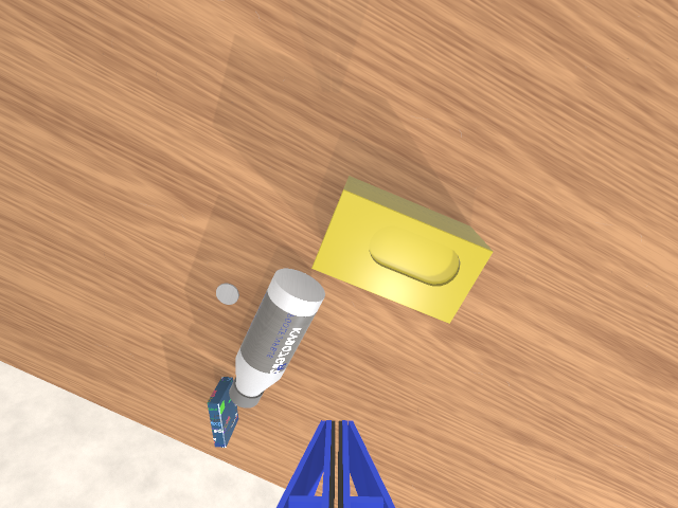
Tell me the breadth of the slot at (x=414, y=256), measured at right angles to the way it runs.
1.2 inches
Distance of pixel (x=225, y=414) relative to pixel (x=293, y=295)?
6.3 inches
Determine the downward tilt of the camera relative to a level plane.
69°
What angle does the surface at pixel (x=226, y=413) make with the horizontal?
89°
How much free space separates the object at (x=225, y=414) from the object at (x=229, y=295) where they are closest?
3.3 inches
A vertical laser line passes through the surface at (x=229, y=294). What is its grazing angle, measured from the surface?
90°
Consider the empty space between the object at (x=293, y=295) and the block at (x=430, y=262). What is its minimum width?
1.3 inches
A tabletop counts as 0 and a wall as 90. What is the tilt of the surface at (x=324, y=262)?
0°
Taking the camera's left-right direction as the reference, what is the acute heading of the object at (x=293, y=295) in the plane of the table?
64°
